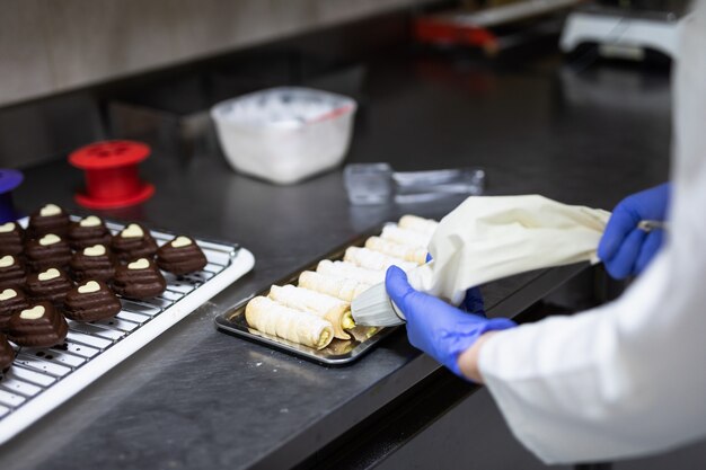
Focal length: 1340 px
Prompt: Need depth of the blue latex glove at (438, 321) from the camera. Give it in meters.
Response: 1.49m.

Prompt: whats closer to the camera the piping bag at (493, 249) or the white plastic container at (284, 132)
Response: The piping bag.

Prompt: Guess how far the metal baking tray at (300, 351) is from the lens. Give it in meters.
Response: 1.58m.

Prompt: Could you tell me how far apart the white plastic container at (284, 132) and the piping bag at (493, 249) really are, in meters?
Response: 0.63m.

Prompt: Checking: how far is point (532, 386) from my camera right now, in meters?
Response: 1.36m.

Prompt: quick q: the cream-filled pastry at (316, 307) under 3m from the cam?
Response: Yes.

